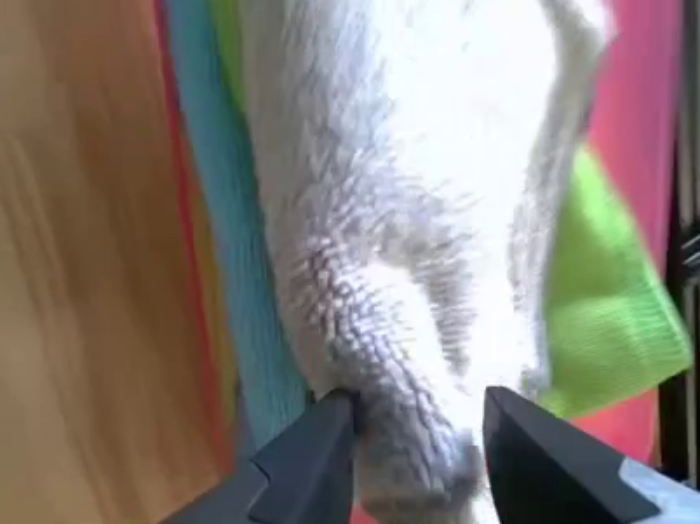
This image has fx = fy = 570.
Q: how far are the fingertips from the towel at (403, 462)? About 11 millimeters straight-line.
